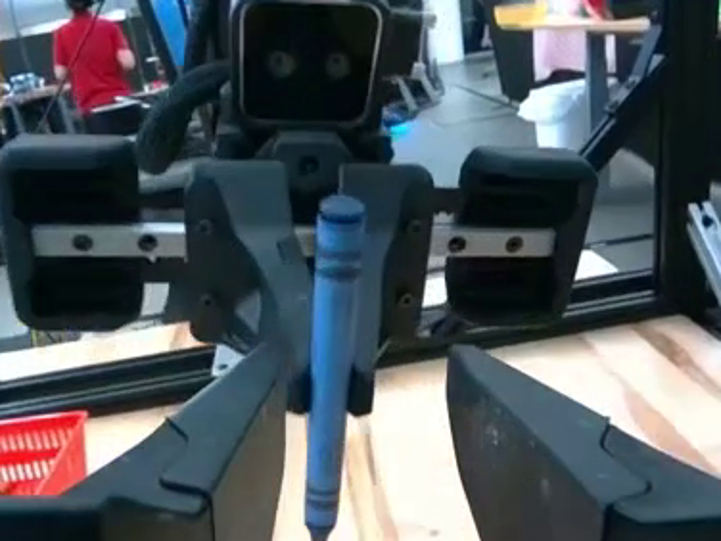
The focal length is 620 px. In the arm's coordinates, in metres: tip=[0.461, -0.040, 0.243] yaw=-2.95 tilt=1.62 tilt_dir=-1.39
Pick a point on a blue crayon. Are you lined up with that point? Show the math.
Blue crayon: at (342, 211)
Where the gripper would land if lowered straight down: below the image
Error right in the image: about -0.001 m
Error up in the image: about 0.011 m
Image right, in the arm's axes = (cos(yaw), sin(yaw)) = (cos(-2.95), sin(-2.95)) = (-0.982, -0.190)
Image up, in the arm's axes = (-sin(yaw), cos(yaw)) = (0.190, -0.982)
Move = error right * image right + error up * image up = -0.001 * (-0.982, -0.190) + 0.011 * (0.190, -0.982) = (0.003, -0.011) m
Target = tip + move = (0.461, -0.040) + (0.003, -0.011) = (0.464, -0.051) m
Distance to move = sqrt(0.003^2 + (-0.011)^2) = 0.011 m
Lined up (within 0.02 m)? 0.011 < 0.02, so yes
